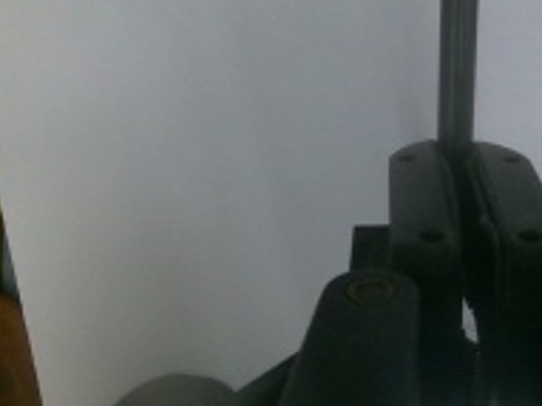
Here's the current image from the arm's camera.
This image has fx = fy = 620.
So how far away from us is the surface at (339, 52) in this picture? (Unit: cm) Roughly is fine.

17 cm

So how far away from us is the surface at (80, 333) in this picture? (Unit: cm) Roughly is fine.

21 cm

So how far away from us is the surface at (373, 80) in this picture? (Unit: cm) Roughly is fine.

17 cm

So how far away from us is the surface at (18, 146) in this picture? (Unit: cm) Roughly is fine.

20 cm

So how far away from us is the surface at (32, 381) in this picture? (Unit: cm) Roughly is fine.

31 cm

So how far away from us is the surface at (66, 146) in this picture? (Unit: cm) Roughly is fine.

20 cm

